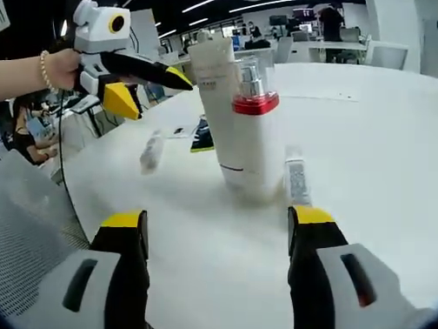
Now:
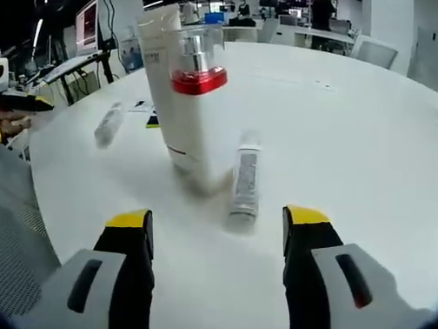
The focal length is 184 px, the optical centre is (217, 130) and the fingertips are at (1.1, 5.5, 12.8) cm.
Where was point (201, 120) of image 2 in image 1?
[260, 138]
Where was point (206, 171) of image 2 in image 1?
[263, 183]
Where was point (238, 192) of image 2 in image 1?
[293, 196]
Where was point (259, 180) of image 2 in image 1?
[306, 186]
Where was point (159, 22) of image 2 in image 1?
[214, 53]
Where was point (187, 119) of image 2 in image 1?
[247, 138]
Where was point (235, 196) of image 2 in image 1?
[291, 200]
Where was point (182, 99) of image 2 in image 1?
[243, 120]
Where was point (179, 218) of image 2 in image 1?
[237, 229]
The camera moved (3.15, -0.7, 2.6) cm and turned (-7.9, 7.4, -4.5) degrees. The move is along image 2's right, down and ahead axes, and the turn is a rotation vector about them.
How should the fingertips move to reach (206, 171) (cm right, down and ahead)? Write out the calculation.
Same point in image 1: (263, 183)
Lens distortion: too large to triangulate
Depth by eye ≈ 17.3 cm
Right of the camera = (x − centre x) × depth / focal length = (206 − 217) × 17.3 / 184 = -1.0 cm
Down from the camera = (y − centre y) × depth / focal length = (171 − 130) × 17.3 / 184 = 3.9 cm
Offset = (right, down, depth) − fingertips = (-1.0, 3.9, 17.3) − (1.1, 5.5, 12.8) = (-2.1, -1.6, 4.5) cm
Between the fingers? no
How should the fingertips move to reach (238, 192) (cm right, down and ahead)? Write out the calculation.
Same point in image 1: (293, 196)
Lens distortion: too large to triangulate
Depth by eye ≈ 16.2 cm
Right of the camera ≈ 2.0 cm
Down from the camera ≈ 5.8 cm
Offset = (right, down, depth) − fingertips = (2.0, 5.8, 16.2) − (1.1, 5.5, 12.8) = (0.9, 0.3, 3.4) cm
Between the fingers? no
